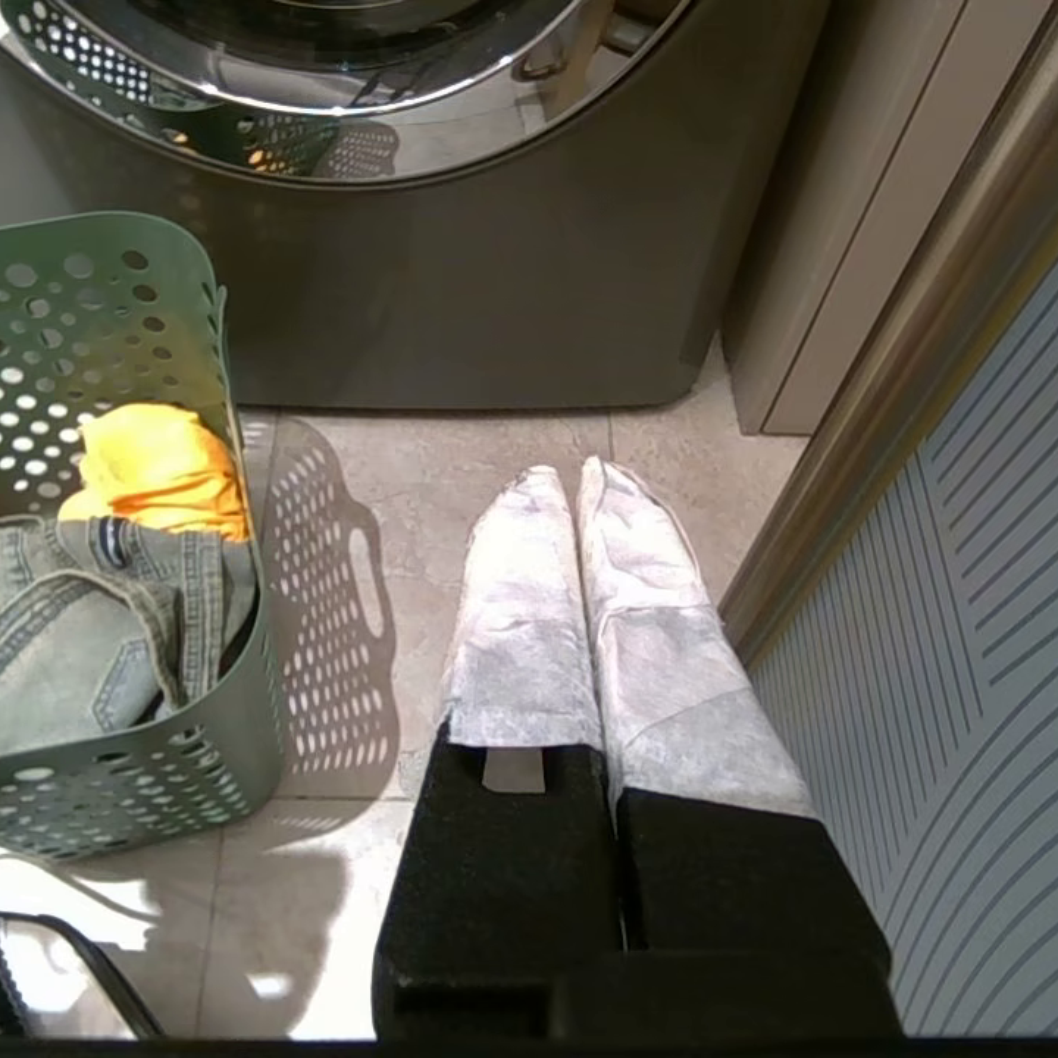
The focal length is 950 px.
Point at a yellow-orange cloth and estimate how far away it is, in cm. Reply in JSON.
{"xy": [159, 475], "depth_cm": 75.1}
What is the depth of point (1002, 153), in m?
0.315
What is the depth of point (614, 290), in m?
0.803
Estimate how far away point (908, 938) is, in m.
0.406
